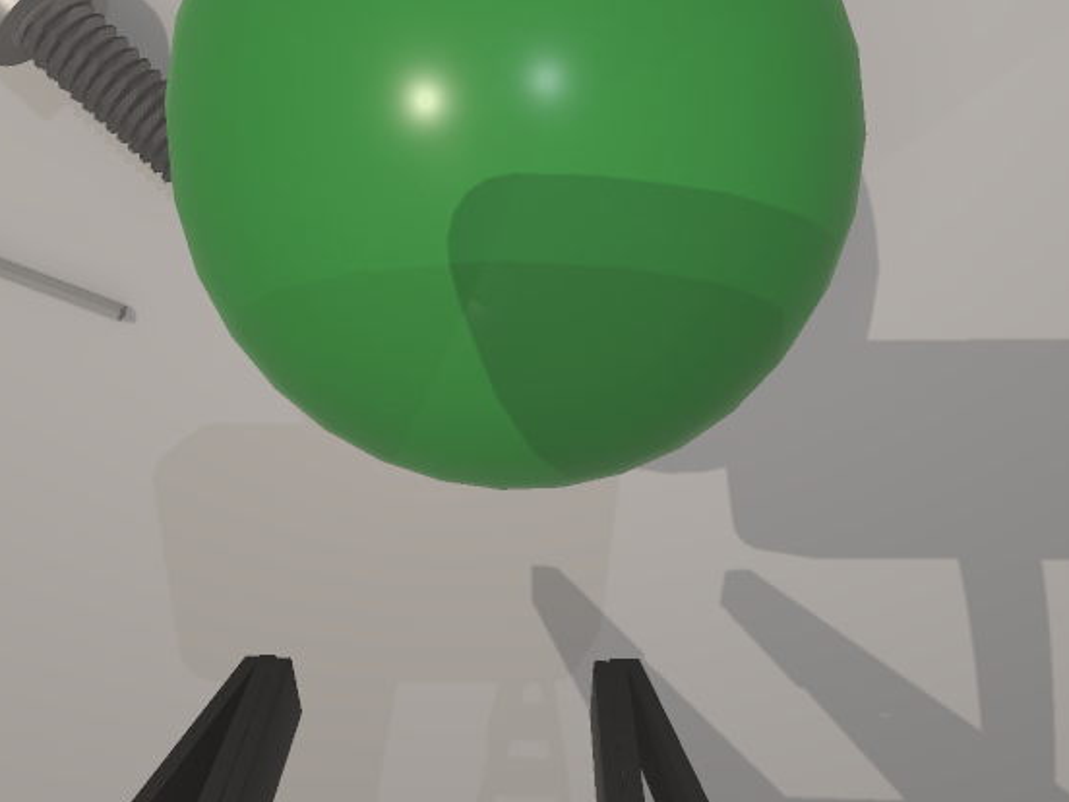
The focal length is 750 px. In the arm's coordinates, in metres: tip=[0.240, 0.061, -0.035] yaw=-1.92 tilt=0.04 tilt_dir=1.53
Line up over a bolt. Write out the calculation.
Bolt: at (49, 26)
Going straight down, the gripper lands at: (491, 417)
Error right in the picture ≈ -0.057 m
Error up in the picture ≈ 0.069 m
Picture right, in the arm's axes = (cos(yaw), sin(yaw)) = (cos(-1.92), sin(-1.92)) = (-0.342, -0.940)
Picture up, in the arm's axes = (-sin(yaw), cos(yaw)) = (0.940, -0.342)
Move = error right × picture right + error up × picture up = -0.057 × (-0.342, -0.940) + 0.069 × (0.940, -0.342) = (0.084, 0.030) m
New position = tip + move = (0.240, 0.061) + (0.084, 0.030) = (0.324, 0.091) m
Length of the move = √(0.084² + 0.030²) = 0.089 m
Lined up before the move (within 0.02 m)? 0.089 ≥ 0.02, so no
